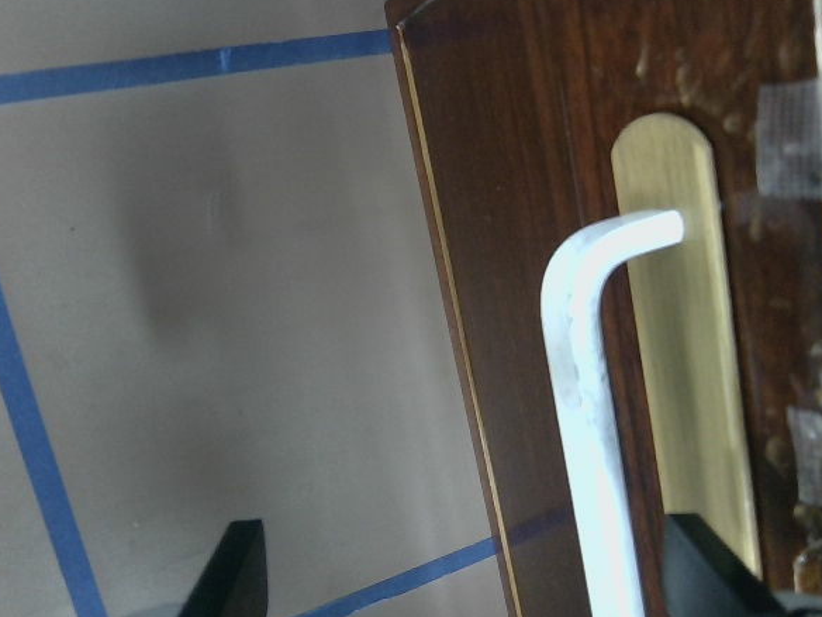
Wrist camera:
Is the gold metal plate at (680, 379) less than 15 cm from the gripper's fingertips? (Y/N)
Y.
